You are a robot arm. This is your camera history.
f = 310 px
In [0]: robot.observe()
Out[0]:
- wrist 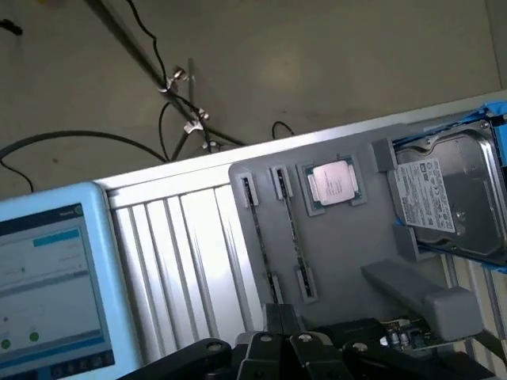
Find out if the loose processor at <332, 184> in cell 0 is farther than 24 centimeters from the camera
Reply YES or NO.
YES

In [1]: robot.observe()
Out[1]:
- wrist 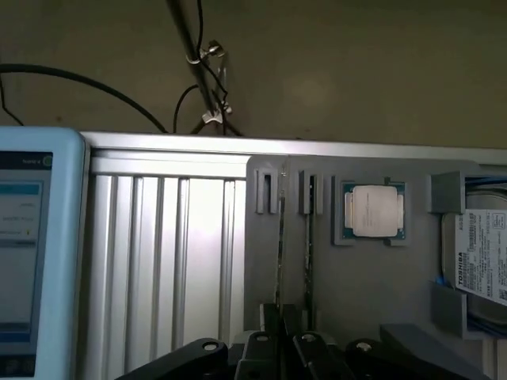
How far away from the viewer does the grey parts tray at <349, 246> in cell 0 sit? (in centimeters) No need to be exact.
34 centimeters

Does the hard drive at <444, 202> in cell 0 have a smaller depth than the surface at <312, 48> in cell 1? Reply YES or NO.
YES

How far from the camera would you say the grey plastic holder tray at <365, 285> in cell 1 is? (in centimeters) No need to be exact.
27 centimeters

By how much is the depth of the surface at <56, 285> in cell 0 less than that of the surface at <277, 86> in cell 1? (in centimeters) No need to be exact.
85 centimeters

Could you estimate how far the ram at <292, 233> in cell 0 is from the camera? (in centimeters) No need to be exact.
34 centimeters

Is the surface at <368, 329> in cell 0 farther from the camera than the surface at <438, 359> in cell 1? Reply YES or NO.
YES

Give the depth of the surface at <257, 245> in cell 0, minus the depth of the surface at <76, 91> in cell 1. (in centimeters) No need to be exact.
-79 centimeters

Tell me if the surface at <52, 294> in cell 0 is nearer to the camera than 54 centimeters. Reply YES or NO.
YES

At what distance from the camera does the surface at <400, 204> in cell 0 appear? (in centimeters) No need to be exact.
32 centimeters

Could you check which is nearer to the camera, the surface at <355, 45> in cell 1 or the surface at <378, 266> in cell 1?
The surface at <378, 266> in cell 1

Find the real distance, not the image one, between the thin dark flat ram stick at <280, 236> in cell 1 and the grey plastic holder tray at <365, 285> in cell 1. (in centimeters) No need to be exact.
8 centimeters

